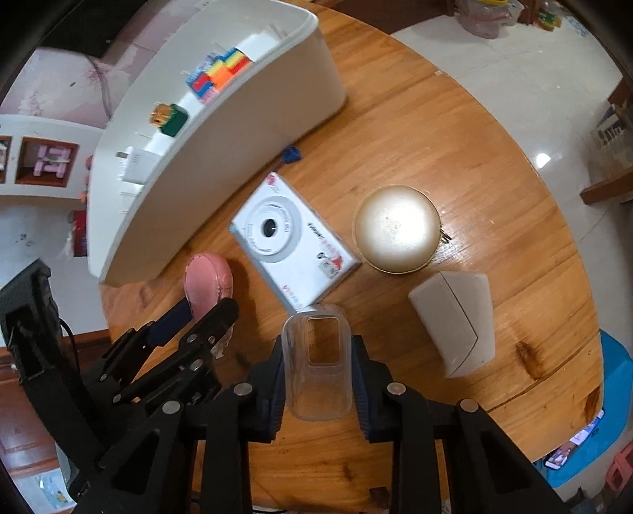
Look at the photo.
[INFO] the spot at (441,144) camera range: 12.7 centimetres
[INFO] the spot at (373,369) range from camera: 9.1 centimetres
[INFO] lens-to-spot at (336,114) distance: 15.4 centimetres
